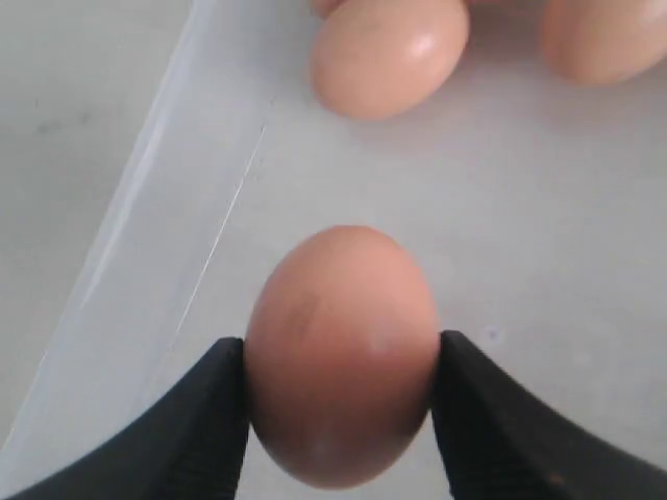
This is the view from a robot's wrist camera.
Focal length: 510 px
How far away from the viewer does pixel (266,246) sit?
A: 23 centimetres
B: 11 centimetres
A: 23 centimetres
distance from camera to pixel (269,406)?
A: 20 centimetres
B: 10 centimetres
B: 10 centimetres
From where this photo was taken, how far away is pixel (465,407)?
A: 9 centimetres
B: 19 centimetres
A: 9 centimetres
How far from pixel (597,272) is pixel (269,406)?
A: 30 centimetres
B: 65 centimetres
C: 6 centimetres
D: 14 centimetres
D: 14 centimetres
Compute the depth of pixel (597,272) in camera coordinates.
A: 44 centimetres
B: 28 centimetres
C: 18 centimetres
C: 18 centimetres
